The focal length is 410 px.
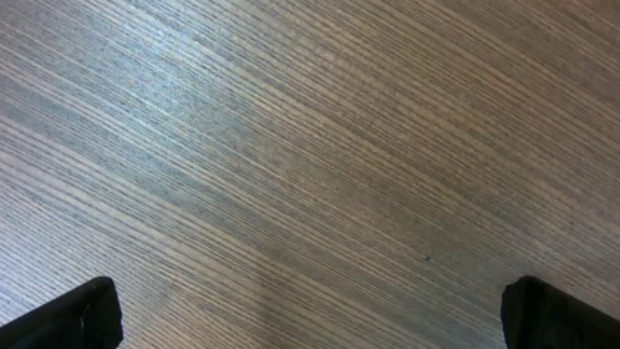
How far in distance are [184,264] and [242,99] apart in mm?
82

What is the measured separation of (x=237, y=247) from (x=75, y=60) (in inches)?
4.52

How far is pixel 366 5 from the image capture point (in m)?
0.188

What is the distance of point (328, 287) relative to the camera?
0.636 feet

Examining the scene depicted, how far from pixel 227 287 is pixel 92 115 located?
0.333ft

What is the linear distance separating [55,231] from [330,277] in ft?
0.425

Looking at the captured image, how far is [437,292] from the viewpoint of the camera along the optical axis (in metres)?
0.195

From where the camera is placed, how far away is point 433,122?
191 mm

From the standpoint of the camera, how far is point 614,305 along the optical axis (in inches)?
7.74

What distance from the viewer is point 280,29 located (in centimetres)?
18.8

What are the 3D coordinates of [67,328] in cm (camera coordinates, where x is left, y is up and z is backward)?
(4.6, -2.9, -7.8)

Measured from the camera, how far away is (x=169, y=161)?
190 mm

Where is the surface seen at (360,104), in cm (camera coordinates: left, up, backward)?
(-2.4, 3.3, -19.0)

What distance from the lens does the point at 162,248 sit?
191mm

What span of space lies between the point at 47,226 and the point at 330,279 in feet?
0.438

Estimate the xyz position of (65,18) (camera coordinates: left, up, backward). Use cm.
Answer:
(11.4, 7.3, -18.6)

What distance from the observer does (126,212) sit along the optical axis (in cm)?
19.0

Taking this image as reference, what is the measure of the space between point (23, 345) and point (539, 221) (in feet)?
0.665
